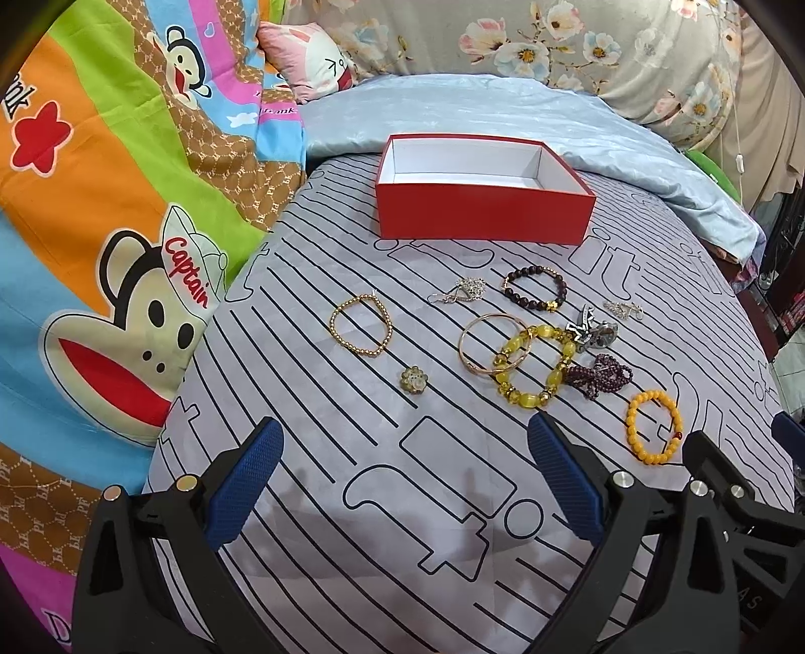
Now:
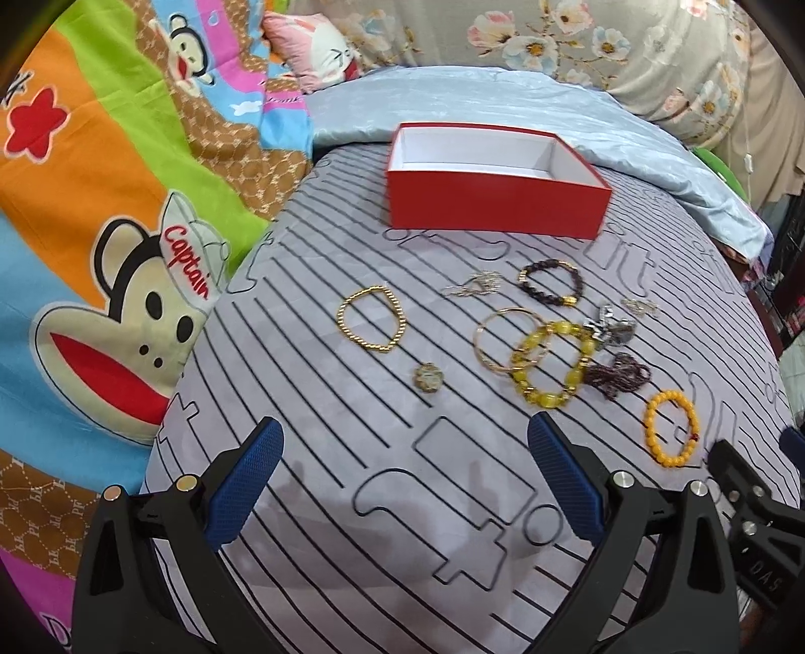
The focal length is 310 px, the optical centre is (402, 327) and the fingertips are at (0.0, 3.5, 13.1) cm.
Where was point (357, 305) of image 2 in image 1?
[348, 312]
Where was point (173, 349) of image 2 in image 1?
[174, 355]
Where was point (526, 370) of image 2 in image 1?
[508, 372]
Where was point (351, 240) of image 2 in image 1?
[343, 251]
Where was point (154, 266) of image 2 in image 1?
[156, 276]
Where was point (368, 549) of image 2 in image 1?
[358, 541]
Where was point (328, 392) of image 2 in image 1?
[321, 394]
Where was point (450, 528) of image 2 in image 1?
[434, 521]
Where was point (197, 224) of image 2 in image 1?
[196, 235]
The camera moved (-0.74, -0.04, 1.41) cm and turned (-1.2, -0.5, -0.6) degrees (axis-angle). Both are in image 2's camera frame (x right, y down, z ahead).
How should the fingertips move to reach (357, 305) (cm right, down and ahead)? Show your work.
In image 1: (348, 312)
Lens distortion: small
Without the rotation = (348, 312) rotated by (1.2, 0.5, 0.6) degrees = (351, 305)
Disparity in x = 351 - 357 = -6 px, too small to triangulate
Depth by eye ≈ 24.2 cm
Right of the camera = (x - centre x) × depth / focal length = (357 - 402) × 24.2 / 310 = -3.5 cm
Down from the camera = (y - centre y) × depth / focal length = (305 - 327) × 24.2 / 310 = -1.7 cm
Offset = (right, down, depth) - fingertips = (-3.5, -1.7, 24.2) - (0.0, 3.5, 13.1) = (-3.5, -5.2, 11.1) cm
Is that point where the fingertips would close? no
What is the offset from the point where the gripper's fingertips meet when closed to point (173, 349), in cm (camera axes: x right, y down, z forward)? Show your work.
In image 1: (174, 355)
Lens distortion: too large to triangulate
Depth by eye ≈ 20.8 cm
Right of the camera ≈ -19.3 cm
Down from the camera ≈ 1.9 cm
Offset = (right, down, depth) - fingertips = (-19.3, 1.9, 20.8) - (0.0, 3.5, 13.1) = (-19.3, -1.6, 7.7) cm
Is that point where the fingertips would close? no
